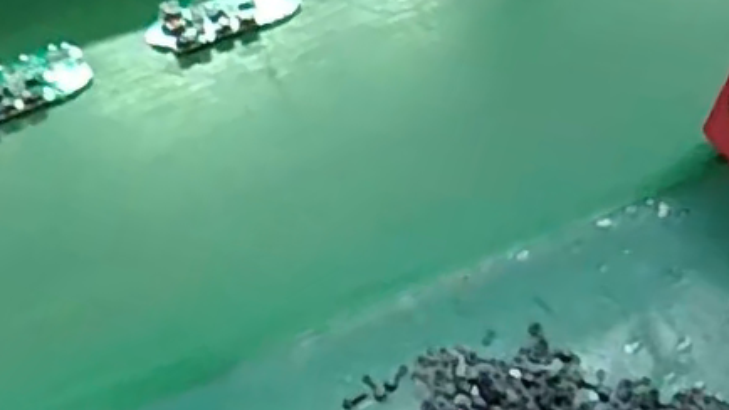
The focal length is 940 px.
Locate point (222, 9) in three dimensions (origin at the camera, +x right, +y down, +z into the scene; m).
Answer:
(-0.093, -0.128, 0.604)

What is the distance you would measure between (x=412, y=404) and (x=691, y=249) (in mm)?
167

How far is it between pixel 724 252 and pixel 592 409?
11.4cm

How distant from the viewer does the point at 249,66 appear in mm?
587

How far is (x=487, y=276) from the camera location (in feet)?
1.610

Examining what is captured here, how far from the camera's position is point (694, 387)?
1.507 feet

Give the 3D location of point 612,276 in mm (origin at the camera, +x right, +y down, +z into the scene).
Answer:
(123, 35, 494)

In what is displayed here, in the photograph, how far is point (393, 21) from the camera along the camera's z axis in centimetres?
60.8

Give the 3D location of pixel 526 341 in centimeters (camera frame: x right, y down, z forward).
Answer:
(7.7, 6.5, 46.9)

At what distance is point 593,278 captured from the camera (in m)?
0.493

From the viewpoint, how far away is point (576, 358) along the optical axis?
0.466 metres

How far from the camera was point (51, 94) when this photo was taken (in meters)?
0.568

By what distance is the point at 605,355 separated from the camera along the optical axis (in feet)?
1.539

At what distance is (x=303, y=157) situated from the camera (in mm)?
559
